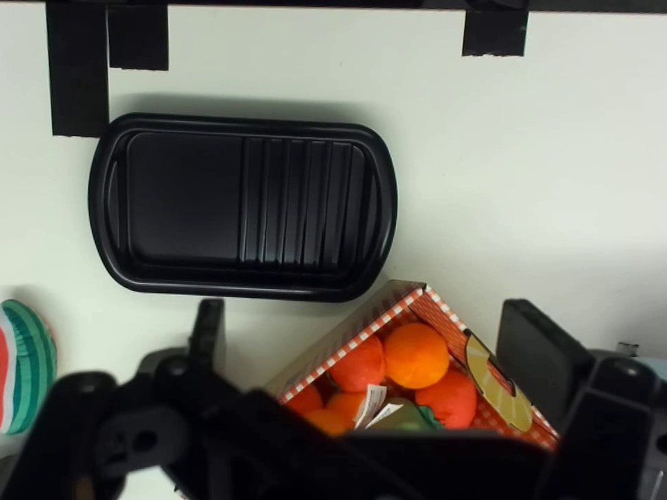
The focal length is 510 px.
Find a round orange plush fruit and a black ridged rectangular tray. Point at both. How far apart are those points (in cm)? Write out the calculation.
Round orange plush fruit: at (417, 360), depth ~ 43.0 cm
Black ridged rectangular tray: at (242, 205), depth ~ 44.6 cm
Gap in the image plane ~ 19.9 cm
Depth gap = 44.6 - 43.0 = 1.6 cm
Straight-line distance = sqrt(gap in the image plane**2 + depth gap**2) = sqrt(19.9**2 + 1.6**2) = 20.0 cm
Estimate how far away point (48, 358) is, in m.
0.471
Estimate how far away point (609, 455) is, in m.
0.081
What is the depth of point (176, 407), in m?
0.106
